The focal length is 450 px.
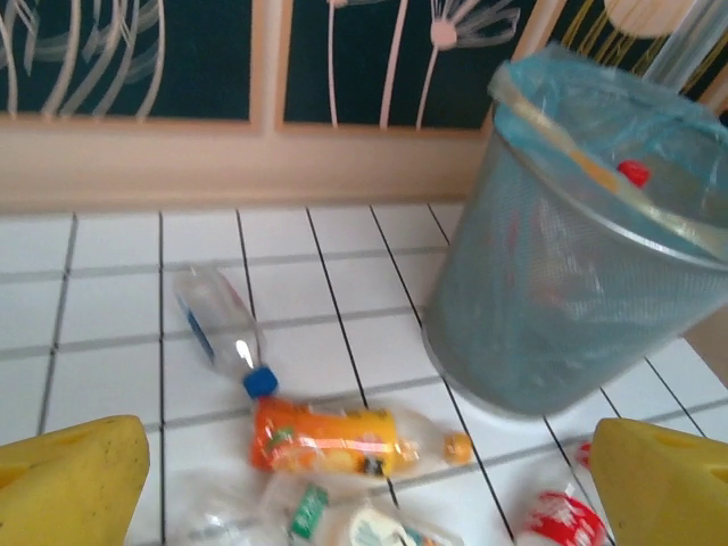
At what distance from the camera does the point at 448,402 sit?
49.8cm

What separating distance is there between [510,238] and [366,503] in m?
0.24

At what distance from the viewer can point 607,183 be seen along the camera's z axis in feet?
0.91

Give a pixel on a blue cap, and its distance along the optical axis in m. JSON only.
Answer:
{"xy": [261, 381], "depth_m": 0.430}

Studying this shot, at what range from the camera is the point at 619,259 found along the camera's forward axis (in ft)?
0.99

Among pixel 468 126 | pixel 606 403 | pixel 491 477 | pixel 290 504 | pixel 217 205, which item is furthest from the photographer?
pixel 468 126

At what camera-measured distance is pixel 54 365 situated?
0.44 metres

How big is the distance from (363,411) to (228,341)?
0.15m

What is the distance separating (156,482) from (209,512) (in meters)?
0.05

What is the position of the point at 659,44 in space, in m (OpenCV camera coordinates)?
(0.444, -0.344, 0.664)

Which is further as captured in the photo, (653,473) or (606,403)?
(606,403)

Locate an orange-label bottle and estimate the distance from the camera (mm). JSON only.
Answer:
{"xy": [329, 439], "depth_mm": 382}

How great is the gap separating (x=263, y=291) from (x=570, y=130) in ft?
1.28

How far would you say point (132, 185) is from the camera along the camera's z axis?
601 mm

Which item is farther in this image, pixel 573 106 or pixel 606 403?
pixel 606 403

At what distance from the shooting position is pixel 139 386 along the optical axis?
44.0cm

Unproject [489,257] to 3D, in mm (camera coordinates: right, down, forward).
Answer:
(111, -16, 390)

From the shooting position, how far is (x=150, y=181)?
0.60 metres

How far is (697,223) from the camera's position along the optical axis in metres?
0.27
